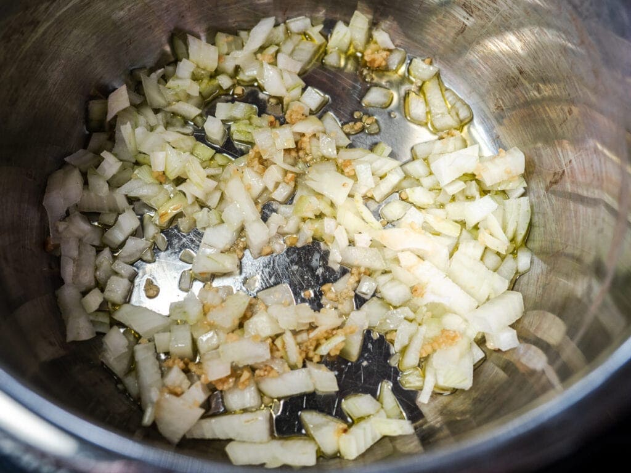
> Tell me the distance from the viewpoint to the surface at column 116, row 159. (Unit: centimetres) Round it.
I'd say 29 cm.
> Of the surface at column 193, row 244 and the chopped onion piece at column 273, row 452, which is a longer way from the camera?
The surface at column 193, row 244 is further.
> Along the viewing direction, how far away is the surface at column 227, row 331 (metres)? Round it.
The surface at column 227, row 331 sits about 0.27 m away.
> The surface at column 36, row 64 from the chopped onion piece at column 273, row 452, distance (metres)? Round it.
Around 0.16 m, point to point.
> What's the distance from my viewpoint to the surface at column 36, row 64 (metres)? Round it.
The camera is 0.28 m from the surface at column 36, row 64.
